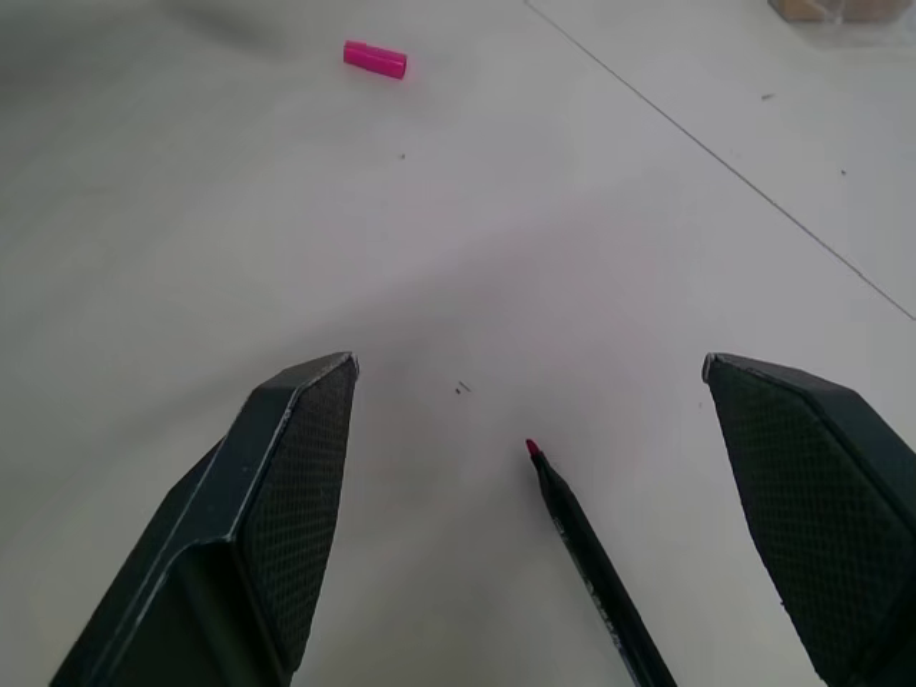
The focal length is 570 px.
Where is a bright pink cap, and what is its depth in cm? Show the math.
Location: (390, 63)
Endpoints: (343, 51), (405, 67)
Apparent size = √((405 − 343)² + (67 − 51)²) = 64 px
Physical size ≈ 3.4 cm
Distance = focal length × physical size ÷ apparent size = 570 × 3.4 ÷ 64 = 30.3 cm
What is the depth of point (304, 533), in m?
0.07
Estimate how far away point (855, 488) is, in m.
0.06
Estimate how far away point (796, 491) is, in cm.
7.4
